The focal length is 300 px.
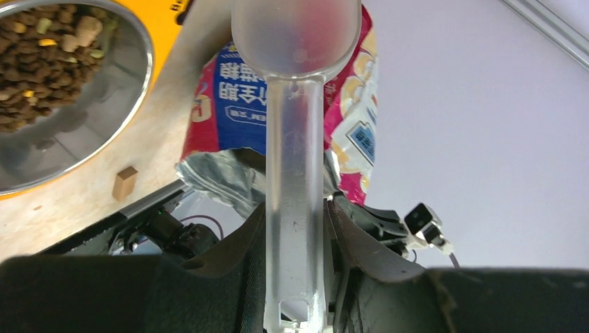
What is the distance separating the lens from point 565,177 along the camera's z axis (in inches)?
28.51

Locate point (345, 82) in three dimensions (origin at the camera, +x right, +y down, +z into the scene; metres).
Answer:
(0.057, -0.103, 0.369)

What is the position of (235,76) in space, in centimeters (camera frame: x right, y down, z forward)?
(-6.7, -9.5, 31.8)

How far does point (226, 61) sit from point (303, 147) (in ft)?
0.786

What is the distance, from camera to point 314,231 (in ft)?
0.397

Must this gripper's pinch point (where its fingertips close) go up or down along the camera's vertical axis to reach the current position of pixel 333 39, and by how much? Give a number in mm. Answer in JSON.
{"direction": "up", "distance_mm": 70}

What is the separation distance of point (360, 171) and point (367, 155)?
0.021m

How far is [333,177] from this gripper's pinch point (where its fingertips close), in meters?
0.235

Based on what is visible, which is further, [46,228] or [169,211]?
[169,211]

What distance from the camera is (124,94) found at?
236 millimetres

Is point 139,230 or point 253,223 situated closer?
point 253,223

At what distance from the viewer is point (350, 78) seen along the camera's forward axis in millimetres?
370

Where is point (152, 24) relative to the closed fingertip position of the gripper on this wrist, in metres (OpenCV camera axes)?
(-0.097, -0.113, 0.048)

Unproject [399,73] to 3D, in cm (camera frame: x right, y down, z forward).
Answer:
(24.4, -22.9, 73.4)

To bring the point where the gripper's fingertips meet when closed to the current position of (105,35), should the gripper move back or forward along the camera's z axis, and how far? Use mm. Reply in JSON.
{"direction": "forward", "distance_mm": 56}

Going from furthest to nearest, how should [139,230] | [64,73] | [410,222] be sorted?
[139,230] > [410,222] > [64,73]

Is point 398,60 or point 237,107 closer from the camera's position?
point 237,107

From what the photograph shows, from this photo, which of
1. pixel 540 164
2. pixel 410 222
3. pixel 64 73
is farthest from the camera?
pixel 540 164

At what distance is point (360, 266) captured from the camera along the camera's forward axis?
0.222 feet

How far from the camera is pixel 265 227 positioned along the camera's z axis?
11.2 cm

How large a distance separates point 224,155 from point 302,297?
25.7cm

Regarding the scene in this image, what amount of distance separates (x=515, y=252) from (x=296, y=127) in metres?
0.926

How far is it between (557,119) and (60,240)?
98.3 centimetres

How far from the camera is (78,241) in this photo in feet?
1.421

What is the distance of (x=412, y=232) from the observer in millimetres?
453

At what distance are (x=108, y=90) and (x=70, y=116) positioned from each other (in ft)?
0.111

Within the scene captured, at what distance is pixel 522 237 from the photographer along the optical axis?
2.572ft
